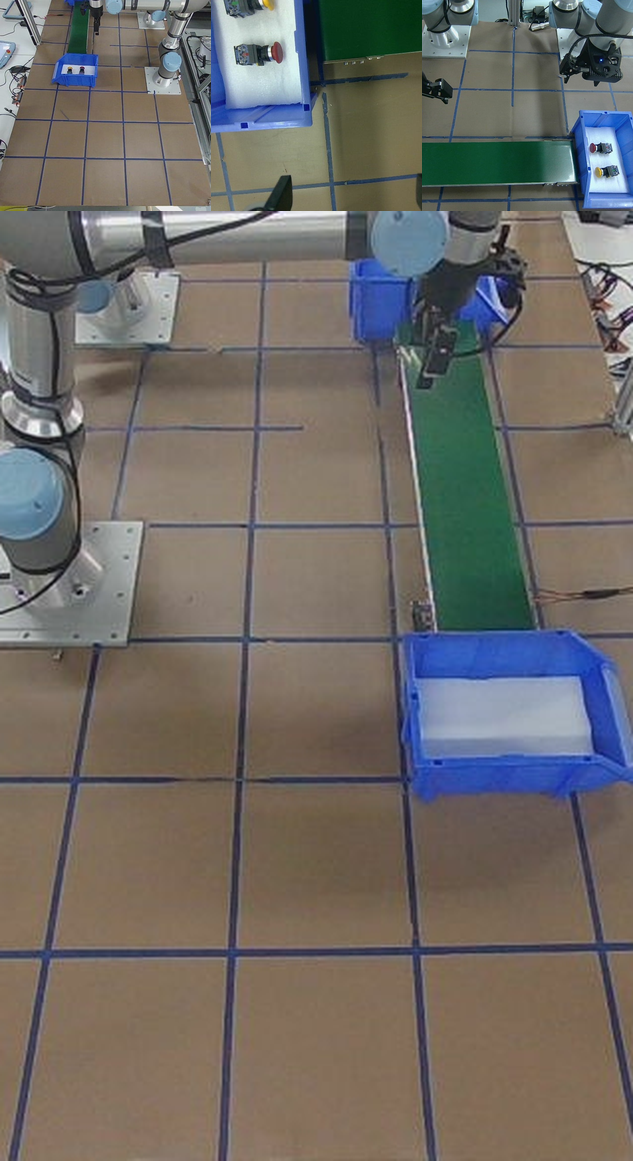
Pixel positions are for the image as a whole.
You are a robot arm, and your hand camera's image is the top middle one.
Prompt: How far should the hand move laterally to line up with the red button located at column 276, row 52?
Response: left: 12.1 centimetres

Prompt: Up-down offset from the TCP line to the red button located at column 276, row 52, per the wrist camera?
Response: up: 13.0 centimetres

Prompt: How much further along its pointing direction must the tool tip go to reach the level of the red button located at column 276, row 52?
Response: 21.7 centimetres

